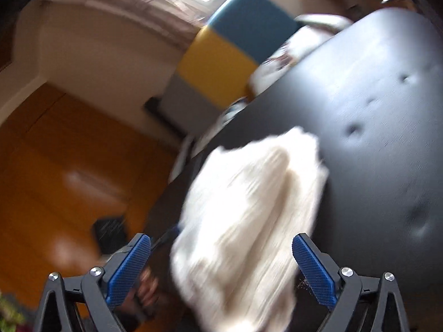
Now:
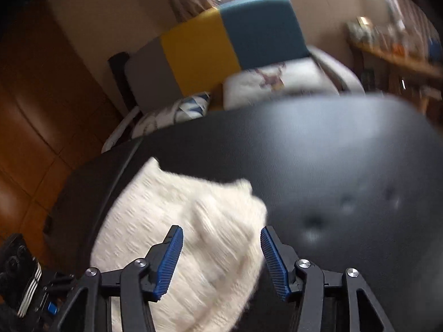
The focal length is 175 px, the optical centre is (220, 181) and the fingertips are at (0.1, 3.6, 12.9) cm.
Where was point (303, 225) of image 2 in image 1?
[346, 133]
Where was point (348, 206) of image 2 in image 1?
[373, 103]
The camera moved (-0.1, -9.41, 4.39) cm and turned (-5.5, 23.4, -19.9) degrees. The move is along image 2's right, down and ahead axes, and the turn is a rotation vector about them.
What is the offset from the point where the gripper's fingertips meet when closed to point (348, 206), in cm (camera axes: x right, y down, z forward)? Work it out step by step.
Match in image 1: (373, 103)
Lens distortion: too large to triangulate
Depth ≈ 18.2 cm
Right of the camera ≈ 16.9 cm
Down from the camera ≈ 3.3 cm
Offset = (right, down, depth) - fingertips = (16.9, 3.3, 18.2) - (0.1, 3.6, 12.9) = (16.8, -0.3, 5.3) cm
If I closed now, would that point be between the fingertips? no
